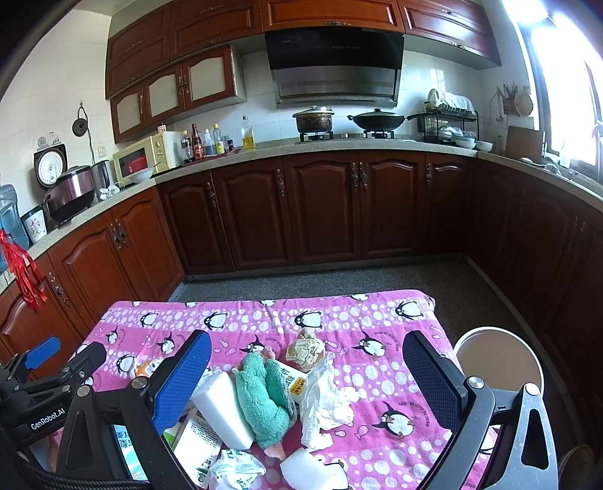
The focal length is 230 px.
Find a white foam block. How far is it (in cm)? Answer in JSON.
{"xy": [222, 408], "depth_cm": 21.4}
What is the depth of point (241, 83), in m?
1.208
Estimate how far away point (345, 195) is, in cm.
123.1
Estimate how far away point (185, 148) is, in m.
1.314
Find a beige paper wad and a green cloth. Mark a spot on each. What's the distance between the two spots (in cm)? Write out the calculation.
Beige paper wad: at (305, 348), depth ≈ 32.7 cm
Green cloth: at (263, 399), depth ≈ 23.6 cm
Difference across the image ≈ 6.0 cm
Depth difference = 32.7 - 23.6 = 9.1 cm
Distance = sqrt(difference across the image^2 + depth difference^2) = sqrt(6.0^2 + 9.1^2) = 10.9 cm
